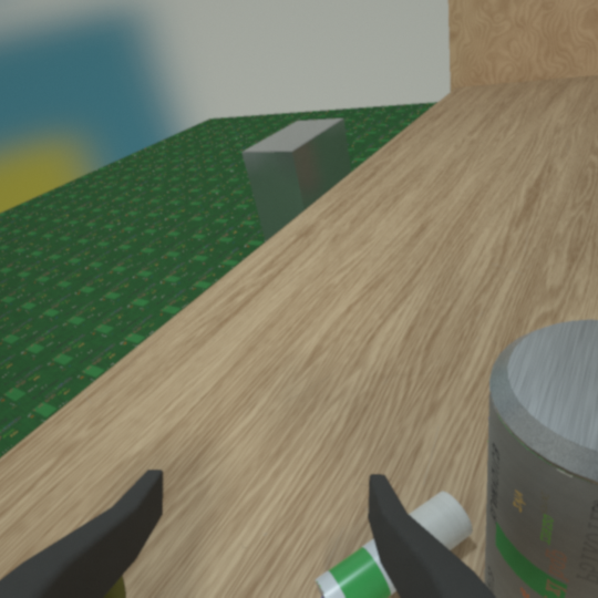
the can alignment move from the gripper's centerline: 70mm right / 37mm up
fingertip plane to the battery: 33mm
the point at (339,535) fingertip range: 90mm
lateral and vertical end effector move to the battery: 39mm right / 45mm down
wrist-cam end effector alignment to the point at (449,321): 121mm right / 39mm up
